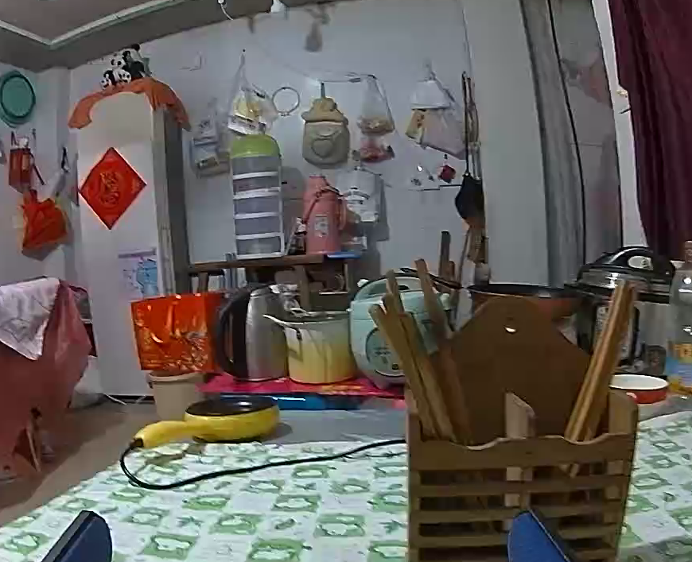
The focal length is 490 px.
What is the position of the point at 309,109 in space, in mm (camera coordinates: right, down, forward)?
(-185, -940, 2547)

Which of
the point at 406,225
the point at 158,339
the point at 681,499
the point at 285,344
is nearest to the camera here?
the point at 681,499

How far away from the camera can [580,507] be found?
0.249 m

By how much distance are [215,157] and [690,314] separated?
8.016 ft

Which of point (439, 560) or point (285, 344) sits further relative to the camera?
point (285, 344)

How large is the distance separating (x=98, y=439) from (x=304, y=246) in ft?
4.373

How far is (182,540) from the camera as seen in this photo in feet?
1.163

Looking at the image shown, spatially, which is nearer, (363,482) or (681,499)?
(681,499)

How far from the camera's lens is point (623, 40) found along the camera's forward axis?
1050 millimetres

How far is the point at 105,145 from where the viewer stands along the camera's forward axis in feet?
7.800

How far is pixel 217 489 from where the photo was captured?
0.475 m

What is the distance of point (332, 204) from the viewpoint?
224.8 centimetres

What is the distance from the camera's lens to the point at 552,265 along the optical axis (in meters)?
2.290

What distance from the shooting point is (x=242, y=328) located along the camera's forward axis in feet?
3.676

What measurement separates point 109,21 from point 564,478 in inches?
117.50

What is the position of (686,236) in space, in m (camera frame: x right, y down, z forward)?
(0.781, -0.143, 0.935)

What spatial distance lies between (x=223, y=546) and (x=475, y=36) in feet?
8.335

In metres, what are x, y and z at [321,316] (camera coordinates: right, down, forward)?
(-0.052, 0.077, 1.054)

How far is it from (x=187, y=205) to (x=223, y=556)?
257.8cm

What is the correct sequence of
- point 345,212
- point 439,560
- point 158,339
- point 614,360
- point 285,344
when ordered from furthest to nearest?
point 345,212
point 158,339
point 285,344
point 614,360
point 439,560

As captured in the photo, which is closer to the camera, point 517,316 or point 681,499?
point 517,316

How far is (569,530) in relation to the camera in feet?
0.820

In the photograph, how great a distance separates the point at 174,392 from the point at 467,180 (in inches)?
68.71
